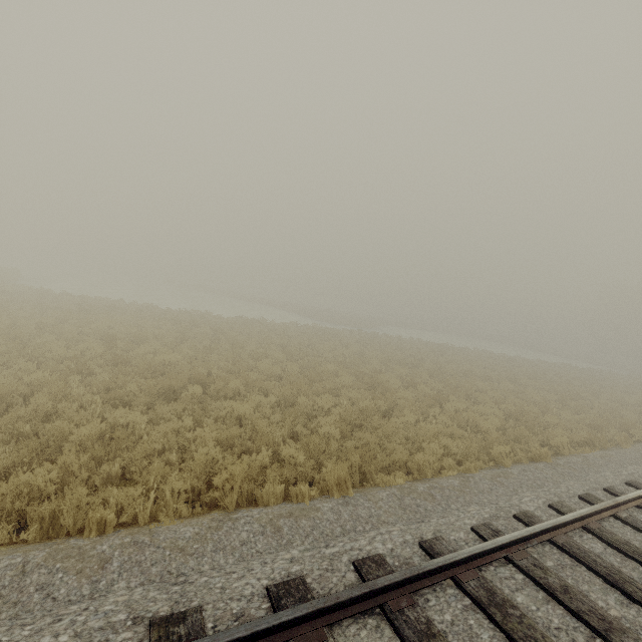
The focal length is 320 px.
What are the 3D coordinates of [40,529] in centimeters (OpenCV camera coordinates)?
(-356, 264, 407)

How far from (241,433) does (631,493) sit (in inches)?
327

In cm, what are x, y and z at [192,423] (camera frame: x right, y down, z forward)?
(-289, 230, 720)

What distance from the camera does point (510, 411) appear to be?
12.4m

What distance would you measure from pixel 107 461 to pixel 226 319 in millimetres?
18515

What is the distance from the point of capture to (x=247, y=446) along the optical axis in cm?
714

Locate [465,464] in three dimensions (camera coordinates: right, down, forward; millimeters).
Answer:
(3311, 3288, 7332)

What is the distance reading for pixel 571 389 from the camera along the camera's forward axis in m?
20.6

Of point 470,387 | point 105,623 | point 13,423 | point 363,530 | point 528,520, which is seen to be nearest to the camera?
point 105,623

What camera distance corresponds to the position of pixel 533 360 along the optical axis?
3344cm

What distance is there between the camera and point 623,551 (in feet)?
16.1

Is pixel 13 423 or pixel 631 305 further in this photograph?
pixel 631 305

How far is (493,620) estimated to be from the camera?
3424mm

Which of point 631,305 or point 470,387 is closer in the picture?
point 470,387

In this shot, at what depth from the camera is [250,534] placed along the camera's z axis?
4.24m

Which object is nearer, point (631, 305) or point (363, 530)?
point (363, 530)

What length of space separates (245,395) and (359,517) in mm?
6176

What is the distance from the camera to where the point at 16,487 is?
4781mm

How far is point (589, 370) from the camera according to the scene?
33719 mm

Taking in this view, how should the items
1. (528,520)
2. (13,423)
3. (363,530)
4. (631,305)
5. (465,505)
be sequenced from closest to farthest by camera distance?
1. (363,530)
2. (528,520)
3. (465,505)
4. (13,423)
5. (631,305)

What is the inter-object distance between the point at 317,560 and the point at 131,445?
13.4ft
